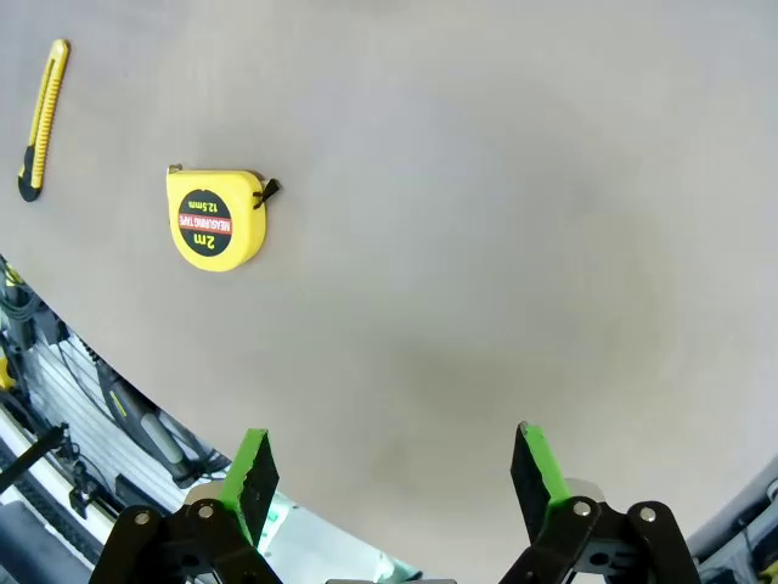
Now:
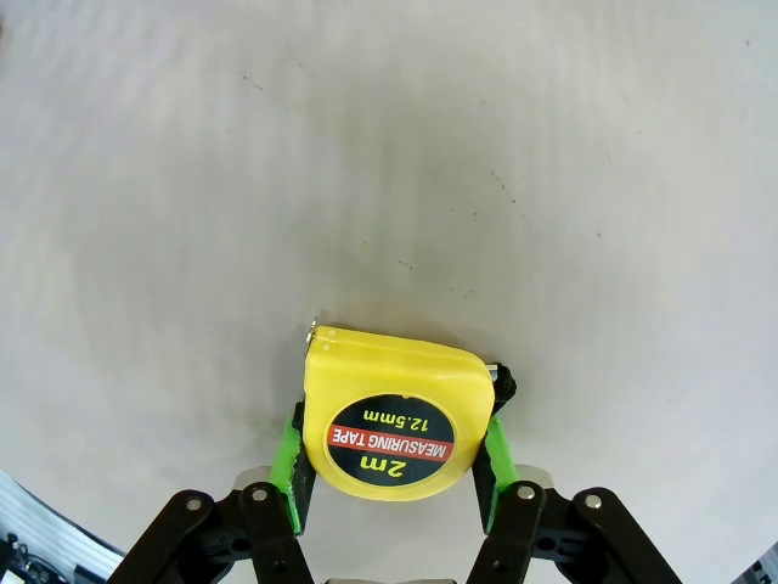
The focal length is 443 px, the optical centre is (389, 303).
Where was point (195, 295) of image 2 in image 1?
[144, 161]
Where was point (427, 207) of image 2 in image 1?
[228, 97]
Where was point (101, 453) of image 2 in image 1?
[103, 274]
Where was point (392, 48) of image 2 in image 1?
[210, 30]
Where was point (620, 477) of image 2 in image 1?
[404, 294]
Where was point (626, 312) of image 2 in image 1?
[349, 138]
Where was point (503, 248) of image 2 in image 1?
[264, 111]
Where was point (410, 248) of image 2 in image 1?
[222, 119]
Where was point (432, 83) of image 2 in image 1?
[225, 40]
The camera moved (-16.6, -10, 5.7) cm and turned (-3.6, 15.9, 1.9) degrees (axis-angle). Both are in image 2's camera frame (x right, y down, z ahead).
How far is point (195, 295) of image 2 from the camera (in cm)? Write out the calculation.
Same point in image 1: (144, 161)
Lens distortion: too large to triangulate
Depth by eye ≈ 13.6 cm
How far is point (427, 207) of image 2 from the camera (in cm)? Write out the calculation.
Same point in image 1: (228, 97)
Lens distortion: too large to triangulate
Depth by eye ≈ 12.6 cm
